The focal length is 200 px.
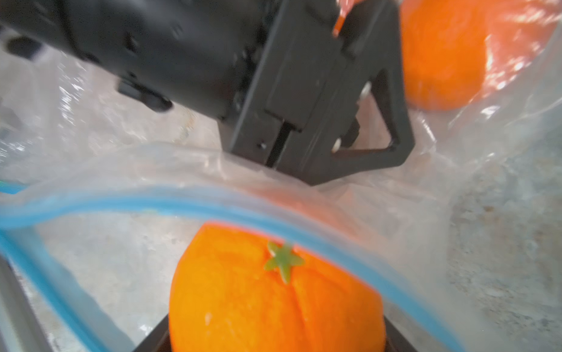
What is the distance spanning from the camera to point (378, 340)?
63 millimetres

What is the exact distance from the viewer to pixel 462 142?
0.153 m

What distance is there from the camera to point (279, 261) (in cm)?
6.4

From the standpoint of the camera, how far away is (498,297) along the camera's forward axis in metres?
0.121

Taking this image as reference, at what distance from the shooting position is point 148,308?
0.489 feet

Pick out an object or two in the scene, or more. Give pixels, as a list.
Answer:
- blue zip strip (142, 202)

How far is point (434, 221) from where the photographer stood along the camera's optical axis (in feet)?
0.459

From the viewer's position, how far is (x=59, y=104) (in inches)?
9.70

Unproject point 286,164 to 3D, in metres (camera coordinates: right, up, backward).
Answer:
(0.002, 0.004, -0.080)

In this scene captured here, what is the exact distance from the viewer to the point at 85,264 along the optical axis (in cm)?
16.9

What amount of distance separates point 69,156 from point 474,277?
1.205 ft

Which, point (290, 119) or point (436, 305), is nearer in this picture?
point (290, 119)

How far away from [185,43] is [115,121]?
8.67 inches

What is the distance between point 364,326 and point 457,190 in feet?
0.434

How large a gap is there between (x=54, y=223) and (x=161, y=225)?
11.8 cm

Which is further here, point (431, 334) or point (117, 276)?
point (117, 276)

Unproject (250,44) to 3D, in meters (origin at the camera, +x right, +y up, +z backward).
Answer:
(-0.010, 0.041, -0.069)

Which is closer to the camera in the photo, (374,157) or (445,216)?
(374,157)
